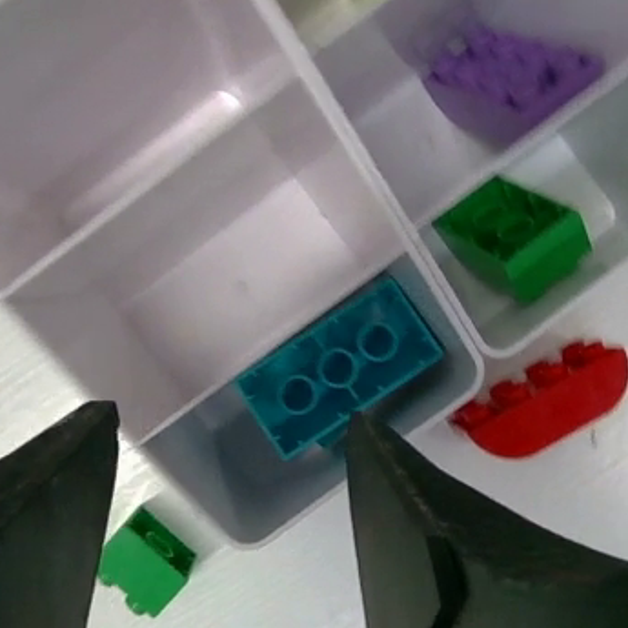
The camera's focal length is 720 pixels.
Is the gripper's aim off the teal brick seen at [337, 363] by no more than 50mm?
no
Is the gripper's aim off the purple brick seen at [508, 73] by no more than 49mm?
no
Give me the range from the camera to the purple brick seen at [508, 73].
Estimated at 242mm.
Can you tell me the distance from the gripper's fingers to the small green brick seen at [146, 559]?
130mm away.
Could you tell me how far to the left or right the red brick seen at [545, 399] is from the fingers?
Maybe 108mm right.
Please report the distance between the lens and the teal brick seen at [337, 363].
238mm, roughly.
